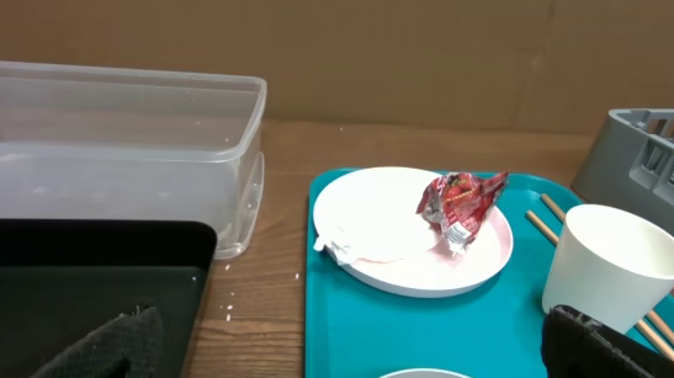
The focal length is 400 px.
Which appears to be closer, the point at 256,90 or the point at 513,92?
the point at 256,90

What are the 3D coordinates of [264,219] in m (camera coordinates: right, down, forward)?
(-0.071, 0.030, 0.401)

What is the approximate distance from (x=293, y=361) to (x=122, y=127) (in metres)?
0.334

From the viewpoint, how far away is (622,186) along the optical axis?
1.383ft

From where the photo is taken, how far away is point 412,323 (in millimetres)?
302

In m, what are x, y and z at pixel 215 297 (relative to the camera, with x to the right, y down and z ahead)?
(-0.094, 0.084, 0.315)

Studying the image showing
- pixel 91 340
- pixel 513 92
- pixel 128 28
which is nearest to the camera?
pixel 91 340

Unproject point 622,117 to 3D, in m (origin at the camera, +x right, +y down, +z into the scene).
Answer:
(0.335, -0.084, 0.450)

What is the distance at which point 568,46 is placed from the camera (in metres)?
0.564

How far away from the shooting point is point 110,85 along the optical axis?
43.0cm

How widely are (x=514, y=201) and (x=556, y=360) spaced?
39.6 cm

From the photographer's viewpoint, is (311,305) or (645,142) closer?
(311,305)

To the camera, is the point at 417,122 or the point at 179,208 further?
the point at 417,122

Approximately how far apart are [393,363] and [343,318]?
1.99 inches

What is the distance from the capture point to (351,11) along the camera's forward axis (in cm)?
53.0

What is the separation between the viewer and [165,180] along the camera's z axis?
0.299 metres

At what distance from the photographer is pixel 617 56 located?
57.4 centimetres

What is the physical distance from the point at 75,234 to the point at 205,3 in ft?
1.139

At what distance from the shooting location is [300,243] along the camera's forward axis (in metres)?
0.373

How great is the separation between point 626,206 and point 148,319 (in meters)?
0.485

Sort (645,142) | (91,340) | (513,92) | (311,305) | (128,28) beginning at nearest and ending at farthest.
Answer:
1. (91,340)
2. (311,305)
3. (645,142)
4. (128,28)
5. (513,92)

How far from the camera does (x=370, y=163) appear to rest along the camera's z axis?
1.674ft

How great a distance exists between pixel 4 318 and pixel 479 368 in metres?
0.329
